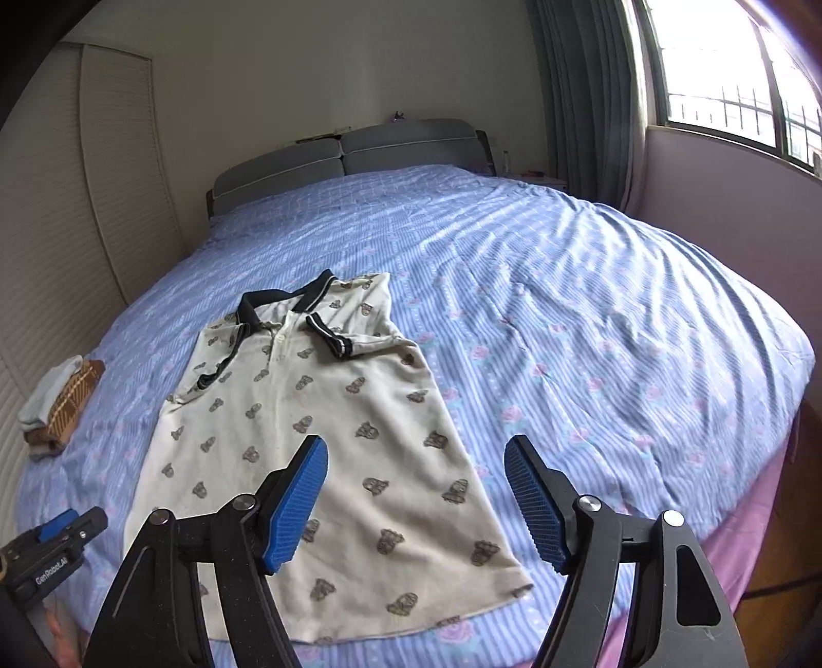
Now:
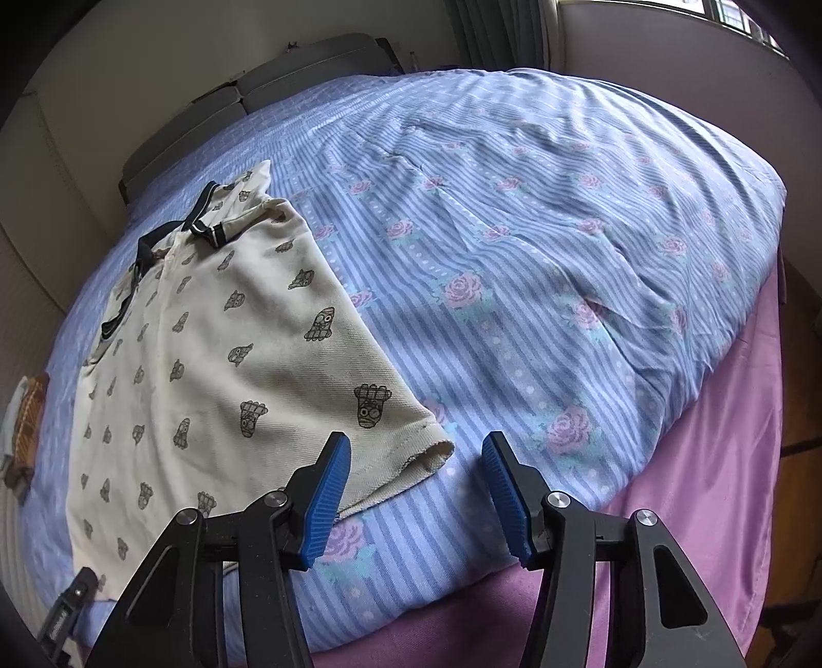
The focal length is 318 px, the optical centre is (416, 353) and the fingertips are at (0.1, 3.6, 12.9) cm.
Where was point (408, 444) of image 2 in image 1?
[508, 582]
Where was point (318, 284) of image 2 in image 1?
[452, 454]
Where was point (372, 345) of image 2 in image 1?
[493, 517]
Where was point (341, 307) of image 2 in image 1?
[473, 483]
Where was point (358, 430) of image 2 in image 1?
[470, 566]
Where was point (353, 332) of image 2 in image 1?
[481, 505]
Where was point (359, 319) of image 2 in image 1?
[485, 495]
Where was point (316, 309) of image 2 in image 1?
[451, 476]
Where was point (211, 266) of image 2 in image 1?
[338, 381]
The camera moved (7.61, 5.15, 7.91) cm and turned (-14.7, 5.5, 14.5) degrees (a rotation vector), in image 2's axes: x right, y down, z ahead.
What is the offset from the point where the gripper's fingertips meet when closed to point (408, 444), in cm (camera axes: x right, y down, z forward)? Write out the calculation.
Same point in image 1: (508, 582)
Lens distortion: too large to triangulate
Depth by eye ≈ 12.2 cm
Right of the camera = (x − centre x) × depth / focal length = (408 − 416) × 12.2 / 318 = -0.3 cm
Down from the camera = (y − centre y) × depth / focal length = (444 − 353) × 12.2 / 318 = 3.5 cm
From the fingertips = (right, down, depth) − fingertips = (-0.3, 3.5, 12.2) − (0.1, 3.6, 12.9) = (-0.4, -0.1, -0.7) cm
Between the fingers? yes
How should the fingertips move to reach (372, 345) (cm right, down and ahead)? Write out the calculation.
Same point in image 1: (493, 517)
Lens distortion: too large to triangulate
Depth by eye ≈ 14.8 cm
Right of the camera = (x − centre x) × depth / focal length = (372 − 416) × 14.8 / 318 = -2.0 cm
Down from the camera = (y − centre y) × depth / focal length = (345 − 353) × 14.8 / 318 = -0.4 cm
From the fingertips = (right, down, depth) − fingertips = (-2.0, -0.4, 14.8) − (0.1, 3.6, 12.9) = (-2.1, -4.0, 1.9) cm
Between the fingers? no
